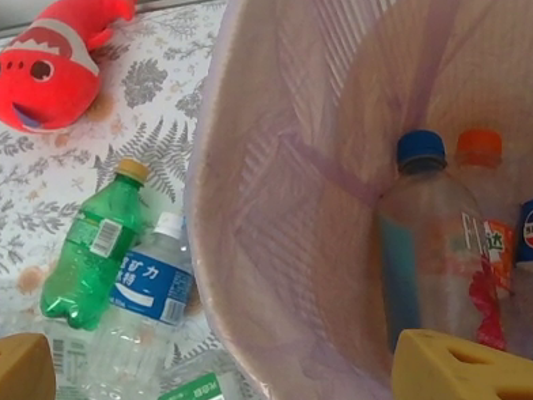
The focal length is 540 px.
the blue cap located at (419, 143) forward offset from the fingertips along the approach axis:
10.2 in
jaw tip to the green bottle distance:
15.7 in
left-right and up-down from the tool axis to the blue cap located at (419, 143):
5.2 in to the right, then 2.9 in down
